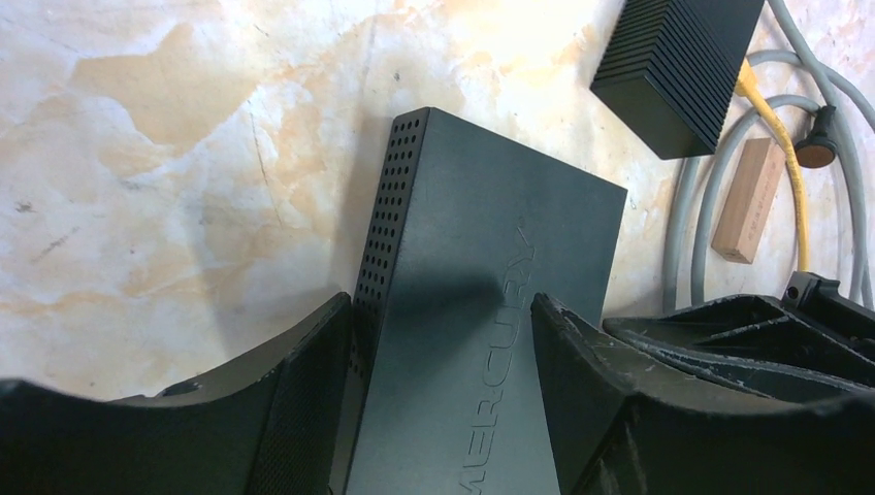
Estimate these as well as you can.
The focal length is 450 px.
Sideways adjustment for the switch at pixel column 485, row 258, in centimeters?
1.4 cm right, more or less.
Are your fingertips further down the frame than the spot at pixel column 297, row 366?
No.
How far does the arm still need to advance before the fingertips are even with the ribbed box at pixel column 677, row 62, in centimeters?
It's 10.5 cm.
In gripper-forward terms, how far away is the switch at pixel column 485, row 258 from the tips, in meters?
0.012 m along the approach axis.
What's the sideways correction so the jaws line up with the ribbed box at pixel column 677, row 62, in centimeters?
Should be 10.2 cm right.
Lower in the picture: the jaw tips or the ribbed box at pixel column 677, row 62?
The jaw tips are lower in the picture.
